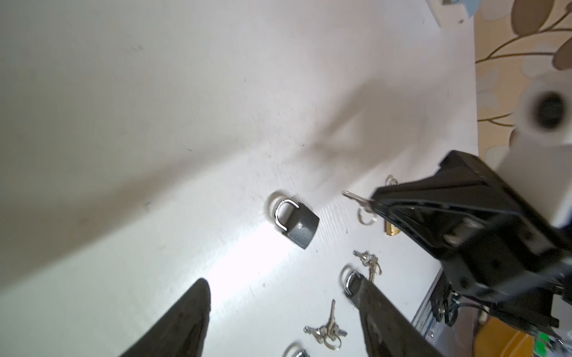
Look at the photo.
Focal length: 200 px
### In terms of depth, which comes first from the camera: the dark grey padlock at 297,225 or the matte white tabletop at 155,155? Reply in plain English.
Of the matte white tabletop at 155,155 and the dark grey padlock at 297,225, the one nearer the lens is the matte white tabletop.

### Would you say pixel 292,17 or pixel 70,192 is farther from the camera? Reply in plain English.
Of the pair pixel 292,17 and pixel 70,192, the one farther out is pixel 292,17.

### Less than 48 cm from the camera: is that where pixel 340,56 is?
yes

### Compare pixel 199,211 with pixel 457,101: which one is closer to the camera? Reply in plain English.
Of pixel 199,211 and pixel 457,101, the shallower in depth is pixel 199,211.

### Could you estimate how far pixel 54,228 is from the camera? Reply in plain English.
The distance between the lens and pixel 54,228 is 10.2 cm.

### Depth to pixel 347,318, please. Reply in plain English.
From the look of it, pixel 347,318 is 24.8 cm from the camera.

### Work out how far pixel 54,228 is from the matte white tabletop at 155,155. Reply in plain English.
Straight-line distance, pixel 54,228 to the matte white tabletop at 155,155: 5.7 cm.

